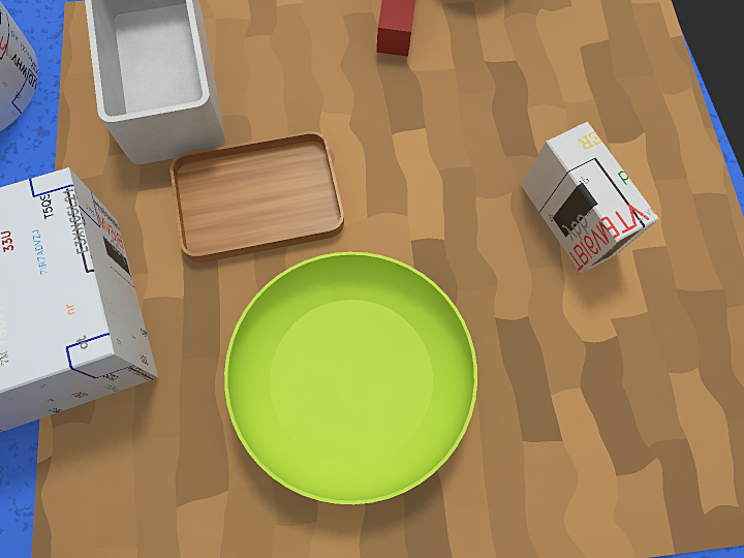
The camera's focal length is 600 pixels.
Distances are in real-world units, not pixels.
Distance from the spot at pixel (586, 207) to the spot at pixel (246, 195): 17.8 centimeters
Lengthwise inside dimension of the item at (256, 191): 8.4 centimeters
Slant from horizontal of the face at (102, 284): 90°
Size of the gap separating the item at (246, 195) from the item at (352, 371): 2.4 centimeters
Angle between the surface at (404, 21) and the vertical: 90°
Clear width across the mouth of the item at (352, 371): 11.2 centimeters
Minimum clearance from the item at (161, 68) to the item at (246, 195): 0.4 centimeters
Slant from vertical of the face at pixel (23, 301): 90°
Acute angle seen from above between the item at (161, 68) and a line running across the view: 76°
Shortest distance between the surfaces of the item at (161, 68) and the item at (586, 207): 17.0 centimeters
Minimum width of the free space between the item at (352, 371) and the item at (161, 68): 9.4 centimeters
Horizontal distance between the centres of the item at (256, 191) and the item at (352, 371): 11.3 centimeters
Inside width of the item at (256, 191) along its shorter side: 5.8 centimeters
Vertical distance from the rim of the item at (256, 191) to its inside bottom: 0.8 centimeters
